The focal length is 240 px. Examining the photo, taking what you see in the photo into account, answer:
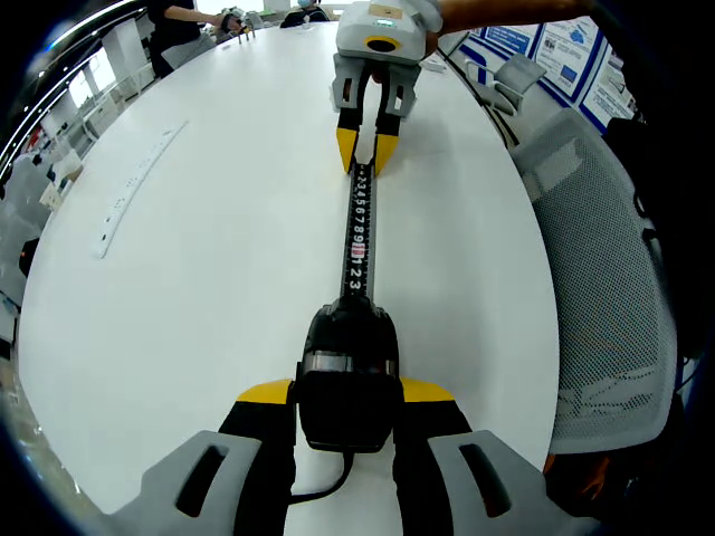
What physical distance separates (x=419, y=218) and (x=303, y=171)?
0.139 m

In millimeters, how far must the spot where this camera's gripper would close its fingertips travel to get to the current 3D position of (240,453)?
76

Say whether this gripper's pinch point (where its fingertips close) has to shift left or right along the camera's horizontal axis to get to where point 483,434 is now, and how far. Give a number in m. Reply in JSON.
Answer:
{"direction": "right", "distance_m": 0.040}

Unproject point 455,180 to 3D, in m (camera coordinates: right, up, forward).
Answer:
(0.127, 0.113, 0.255)

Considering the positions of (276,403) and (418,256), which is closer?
(276,403)

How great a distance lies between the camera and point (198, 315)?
181 millimetres

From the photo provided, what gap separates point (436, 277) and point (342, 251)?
88 millimetres

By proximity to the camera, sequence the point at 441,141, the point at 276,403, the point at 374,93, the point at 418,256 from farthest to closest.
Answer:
the point at 374,93
the point at 441,141
the point at 418,256
the point at 276,403

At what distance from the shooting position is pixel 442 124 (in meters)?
0.307

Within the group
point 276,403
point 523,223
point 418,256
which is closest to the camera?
point 276,403

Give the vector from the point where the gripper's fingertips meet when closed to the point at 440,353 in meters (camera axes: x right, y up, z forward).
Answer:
(0.071, -0.010, 0.066)

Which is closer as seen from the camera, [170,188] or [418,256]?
[418,256]

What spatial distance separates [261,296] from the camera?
19.2 cm

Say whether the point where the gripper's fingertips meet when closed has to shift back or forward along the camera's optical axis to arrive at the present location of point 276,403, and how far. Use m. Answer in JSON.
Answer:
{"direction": "back", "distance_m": 0.032}

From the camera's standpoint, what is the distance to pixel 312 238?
8.45 inches

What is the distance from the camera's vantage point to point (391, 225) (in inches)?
8.83

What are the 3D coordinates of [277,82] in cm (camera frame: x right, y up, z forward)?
(-16.0, 40.9, 36.6)

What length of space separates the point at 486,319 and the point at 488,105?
1961 mm

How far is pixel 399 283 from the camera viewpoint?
20.2 centimetres

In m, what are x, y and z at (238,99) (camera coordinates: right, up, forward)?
(-0.224, 0.341, 0.334)

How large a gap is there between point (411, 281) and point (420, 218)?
0.071 metres

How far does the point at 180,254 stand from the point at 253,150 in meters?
0.163

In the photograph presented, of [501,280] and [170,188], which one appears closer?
[501,280]

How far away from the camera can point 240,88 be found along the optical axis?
36.1 centimetres

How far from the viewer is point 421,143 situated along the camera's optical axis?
0.917ft

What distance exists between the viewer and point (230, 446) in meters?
0.052

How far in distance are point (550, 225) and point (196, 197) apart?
0.503 meters
